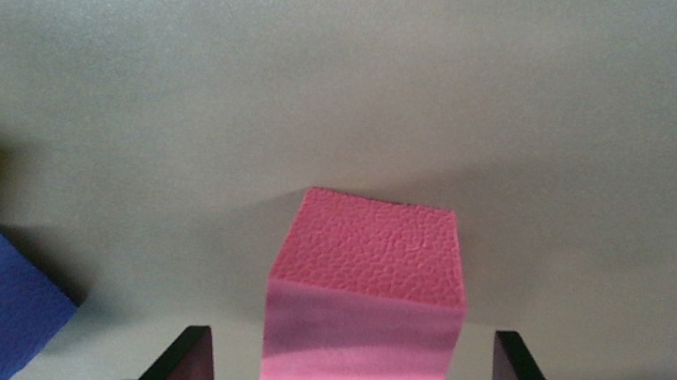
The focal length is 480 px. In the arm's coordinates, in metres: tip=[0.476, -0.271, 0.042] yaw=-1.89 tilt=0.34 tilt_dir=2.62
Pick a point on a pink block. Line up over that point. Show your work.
Pink block: at (365, 312)
Going straight down, the gripper lands at: (353, 355)
Offset right in the image ≈ 0.006 m
Offset up in the image ≈ 0.026 m
Image right, in the arm's axes = (cos(yaw), sin(yaw)) = (cos(-1.89), sin(-1.89)) = (-0.314, -0.949)
Image up, in the arm's axes = (-sin(yaw), cos(yaw)) = (0.949, -0.314)
Move = offset right × image right + offset up × image up = 0.006 × (-0.314, -0.949) + 0.026 × (0.949, -0.314) = (0.023, -0.014) m
New position = tip + move = (0.476, -0.271) + (0.023, -0.014) = (0.499, -0.285) m
Length of the move = √(0.023² + (-0.014)²) = 0.027 m
Lined up before the move (within 0.02 m)? 0.027 ≥ 0.02, so no
